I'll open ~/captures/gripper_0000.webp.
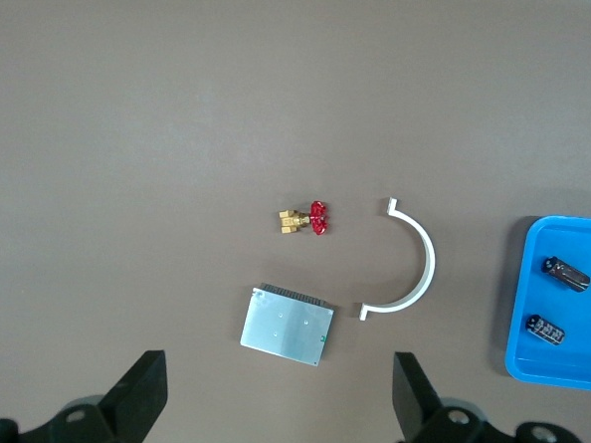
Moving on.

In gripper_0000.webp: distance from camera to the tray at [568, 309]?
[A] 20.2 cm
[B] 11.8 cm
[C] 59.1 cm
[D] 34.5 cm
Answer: C
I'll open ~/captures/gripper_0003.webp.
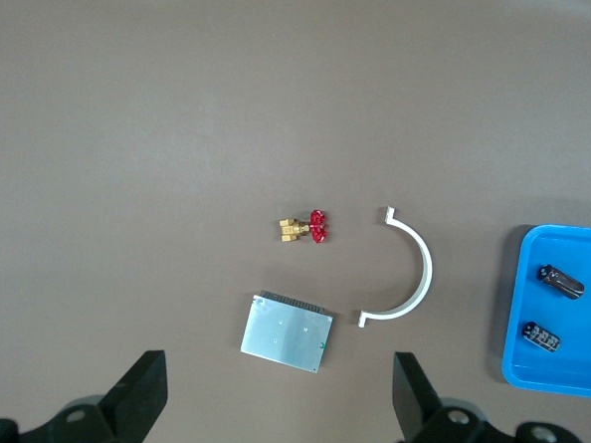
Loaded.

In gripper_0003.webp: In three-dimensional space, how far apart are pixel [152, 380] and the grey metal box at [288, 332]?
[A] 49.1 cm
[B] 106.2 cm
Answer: A
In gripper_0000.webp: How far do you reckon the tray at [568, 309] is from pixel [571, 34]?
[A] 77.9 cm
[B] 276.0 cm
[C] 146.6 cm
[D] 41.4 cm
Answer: D
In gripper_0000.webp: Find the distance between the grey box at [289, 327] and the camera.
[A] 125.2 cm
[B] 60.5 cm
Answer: B
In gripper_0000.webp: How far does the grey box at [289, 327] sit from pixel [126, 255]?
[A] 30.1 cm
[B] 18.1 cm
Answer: A
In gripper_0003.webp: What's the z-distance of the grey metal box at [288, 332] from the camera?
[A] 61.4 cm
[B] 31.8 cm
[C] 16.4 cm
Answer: A
